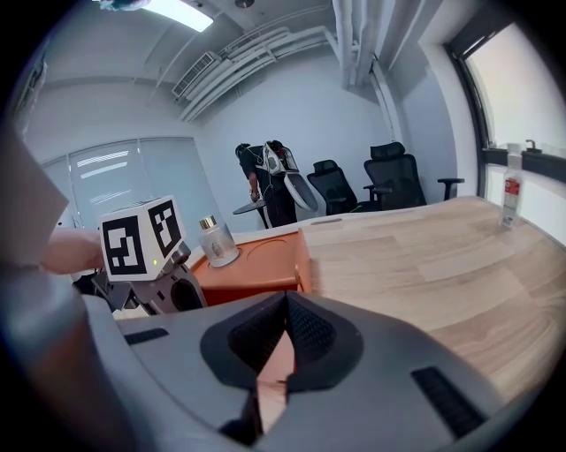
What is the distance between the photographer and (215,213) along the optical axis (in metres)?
2.463

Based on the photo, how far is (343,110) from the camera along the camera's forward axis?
139.8 centimetres

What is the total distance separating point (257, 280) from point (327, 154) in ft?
6.528

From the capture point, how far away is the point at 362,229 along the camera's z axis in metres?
0.357

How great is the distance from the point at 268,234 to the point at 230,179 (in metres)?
2.165

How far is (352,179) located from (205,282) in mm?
2025

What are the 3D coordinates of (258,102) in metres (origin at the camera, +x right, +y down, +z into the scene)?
(-0.431, -1.978, 1.678)

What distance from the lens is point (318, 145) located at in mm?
1705

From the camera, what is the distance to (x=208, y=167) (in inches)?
90.24

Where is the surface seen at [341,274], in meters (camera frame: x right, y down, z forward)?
(0.106, 0.092, 0.232)

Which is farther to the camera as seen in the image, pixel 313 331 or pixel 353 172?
pixel 353 172

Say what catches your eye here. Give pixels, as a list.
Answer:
- table (425, 264)

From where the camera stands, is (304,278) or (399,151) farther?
(399,151)

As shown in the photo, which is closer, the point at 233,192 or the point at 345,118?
the point at 345,118

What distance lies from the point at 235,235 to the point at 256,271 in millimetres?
546

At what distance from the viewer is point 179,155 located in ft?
5.964

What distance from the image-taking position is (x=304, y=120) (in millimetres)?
1617

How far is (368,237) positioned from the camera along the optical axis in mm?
310
